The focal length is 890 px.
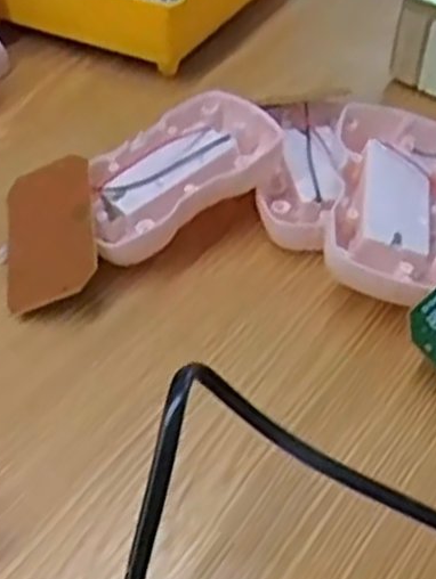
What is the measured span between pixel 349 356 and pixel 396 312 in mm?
27

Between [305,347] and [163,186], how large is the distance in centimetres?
8.7

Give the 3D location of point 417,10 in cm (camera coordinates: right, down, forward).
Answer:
(9.1, -12.8, 43.4)

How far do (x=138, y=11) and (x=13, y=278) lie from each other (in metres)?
0.17

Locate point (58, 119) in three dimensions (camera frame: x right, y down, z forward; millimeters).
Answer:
(-77, -82, 438)

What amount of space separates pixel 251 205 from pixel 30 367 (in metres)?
0.12

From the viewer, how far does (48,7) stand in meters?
0.47

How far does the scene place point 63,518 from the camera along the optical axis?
26.8 centimetres

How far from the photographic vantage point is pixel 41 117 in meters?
0.44

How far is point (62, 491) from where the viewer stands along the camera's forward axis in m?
0.28

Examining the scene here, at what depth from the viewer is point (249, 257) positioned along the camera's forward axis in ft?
1.20

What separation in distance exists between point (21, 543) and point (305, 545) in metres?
0.09

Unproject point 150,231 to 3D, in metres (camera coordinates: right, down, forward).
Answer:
(-0.026, -0.022, 0.344)

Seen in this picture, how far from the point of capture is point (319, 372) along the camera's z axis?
1.043 ft

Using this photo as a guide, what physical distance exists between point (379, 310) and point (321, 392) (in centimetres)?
4.3

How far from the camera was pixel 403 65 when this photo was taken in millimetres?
456

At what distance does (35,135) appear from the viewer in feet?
1.41

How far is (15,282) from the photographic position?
1.114ft
